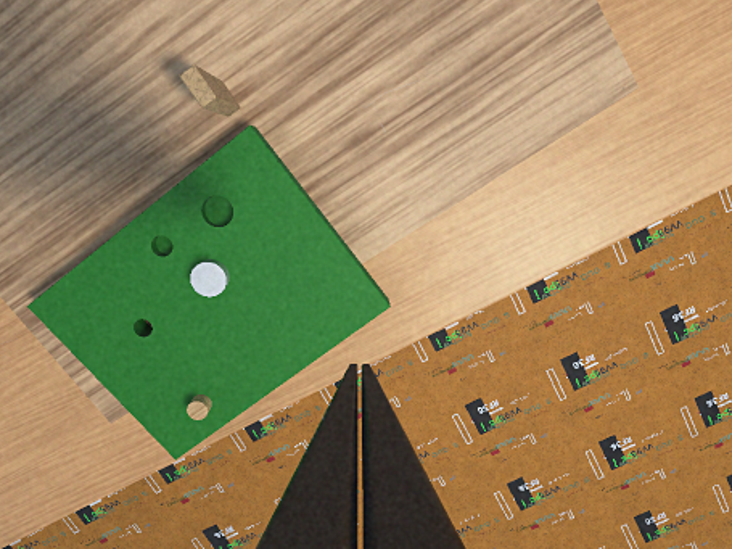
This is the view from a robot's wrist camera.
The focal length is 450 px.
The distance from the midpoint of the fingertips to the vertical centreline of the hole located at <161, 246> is 11.8 cm.
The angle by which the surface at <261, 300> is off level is 0 degrees.
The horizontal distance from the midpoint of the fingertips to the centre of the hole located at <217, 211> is 8.8 cm.
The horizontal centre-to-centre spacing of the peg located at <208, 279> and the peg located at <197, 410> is 8.8 cm.
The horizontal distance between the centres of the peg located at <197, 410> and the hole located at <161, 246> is 10.7 cm.
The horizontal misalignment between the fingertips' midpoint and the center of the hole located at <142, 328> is 14.1 cm.
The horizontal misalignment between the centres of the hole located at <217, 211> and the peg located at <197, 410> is 12.8 cm.
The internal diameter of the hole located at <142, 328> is 1.2 cm.
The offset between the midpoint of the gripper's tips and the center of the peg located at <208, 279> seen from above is 8.9 cm.
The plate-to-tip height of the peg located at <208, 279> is 0.7 cm.
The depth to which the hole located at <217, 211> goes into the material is 0.7 cm.
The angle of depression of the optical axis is 75 degrees.
